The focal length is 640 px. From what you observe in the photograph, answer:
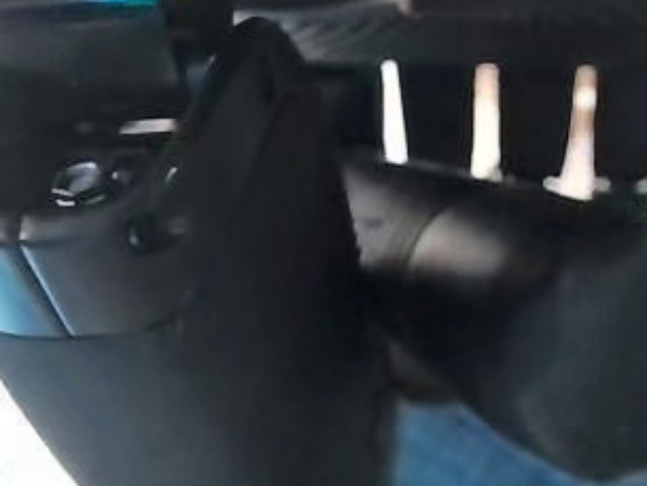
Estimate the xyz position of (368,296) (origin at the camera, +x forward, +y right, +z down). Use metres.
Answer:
(0.088, 0.006, 0.007)

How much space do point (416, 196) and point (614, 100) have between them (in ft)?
0.127

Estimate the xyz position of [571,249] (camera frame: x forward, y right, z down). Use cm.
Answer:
(7.0, 2.8, 0.1)

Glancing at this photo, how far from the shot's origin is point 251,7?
0.249 ft

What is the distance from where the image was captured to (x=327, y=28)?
0.267 feet

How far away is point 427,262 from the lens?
0.273 ft

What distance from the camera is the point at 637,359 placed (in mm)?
69

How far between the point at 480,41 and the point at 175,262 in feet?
0.150

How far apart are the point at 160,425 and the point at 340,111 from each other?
0.064m

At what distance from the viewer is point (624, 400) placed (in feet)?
0.229

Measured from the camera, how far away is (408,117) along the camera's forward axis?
0.366 feet

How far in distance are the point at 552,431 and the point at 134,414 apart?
0.045m

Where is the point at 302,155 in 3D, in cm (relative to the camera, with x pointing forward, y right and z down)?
(7.2, -0.2, -0.9)

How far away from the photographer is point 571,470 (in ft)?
0.241

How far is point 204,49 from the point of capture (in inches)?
2.59

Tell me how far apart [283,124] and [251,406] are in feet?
0.098

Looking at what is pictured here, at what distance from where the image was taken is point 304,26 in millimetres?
82

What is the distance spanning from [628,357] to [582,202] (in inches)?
0.83
